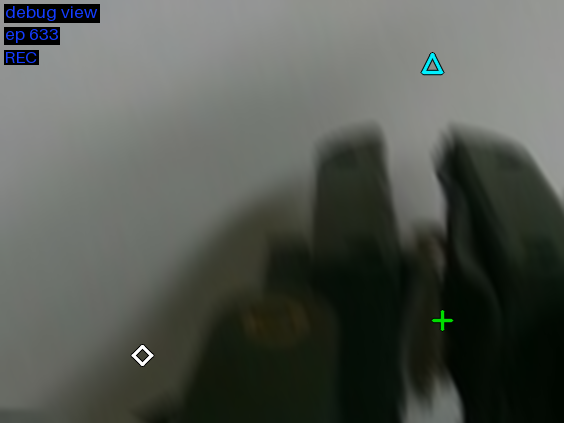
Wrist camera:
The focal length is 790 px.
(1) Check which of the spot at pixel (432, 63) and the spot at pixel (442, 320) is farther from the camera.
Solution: The spot at pixel (432, 63).
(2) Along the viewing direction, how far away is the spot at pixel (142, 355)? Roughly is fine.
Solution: Approximately 11 cm.
